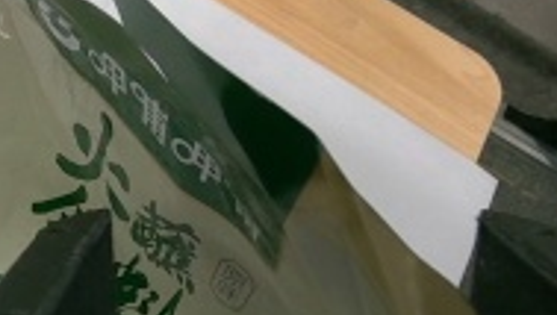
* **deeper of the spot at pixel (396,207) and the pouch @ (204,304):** The spot at pixel (396,207).
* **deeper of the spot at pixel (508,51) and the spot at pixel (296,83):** The spot at pixel (508,51).
